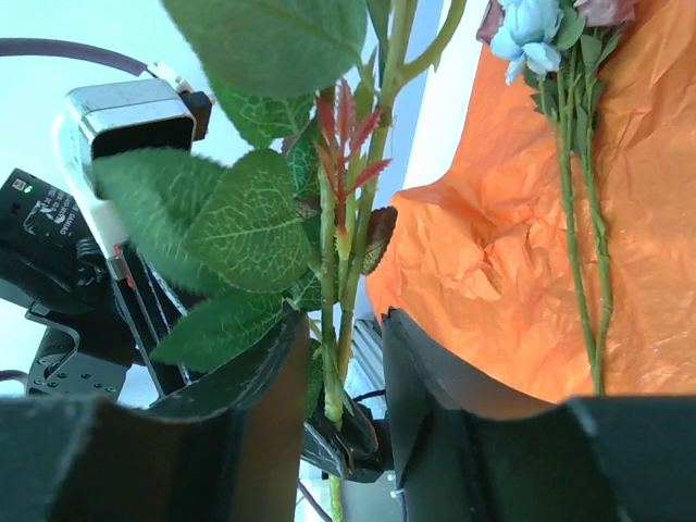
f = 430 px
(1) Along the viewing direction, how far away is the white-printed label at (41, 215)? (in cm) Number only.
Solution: 21.4
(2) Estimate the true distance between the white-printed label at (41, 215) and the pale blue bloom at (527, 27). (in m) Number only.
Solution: 0.369
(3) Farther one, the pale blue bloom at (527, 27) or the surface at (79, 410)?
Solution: pale blue bloom at (527, 27)
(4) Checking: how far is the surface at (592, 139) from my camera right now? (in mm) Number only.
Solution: 353
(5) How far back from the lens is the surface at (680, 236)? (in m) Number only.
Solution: 0.283
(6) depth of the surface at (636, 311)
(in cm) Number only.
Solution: 30.6
